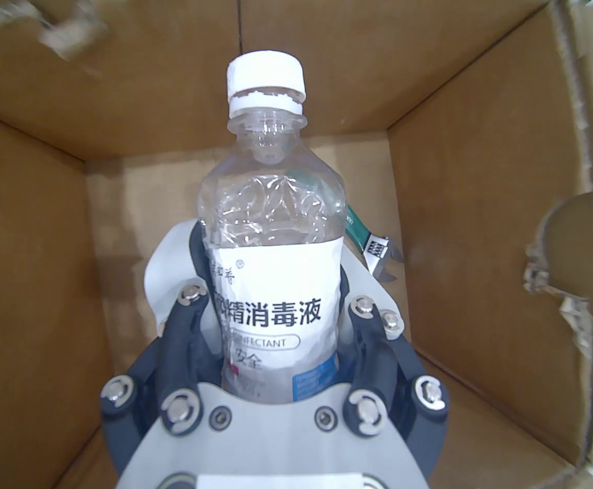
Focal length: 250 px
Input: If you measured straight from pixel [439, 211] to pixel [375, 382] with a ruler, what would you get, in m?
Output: 0.222 meters
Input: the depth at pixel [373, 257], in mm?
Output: 271 millimeters
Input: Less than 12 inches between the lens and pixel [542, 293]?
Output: yep
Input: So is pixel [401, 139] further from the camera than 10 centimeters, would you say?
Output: yep
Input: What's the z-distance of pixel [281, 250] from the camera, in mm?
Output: 79 millimeters
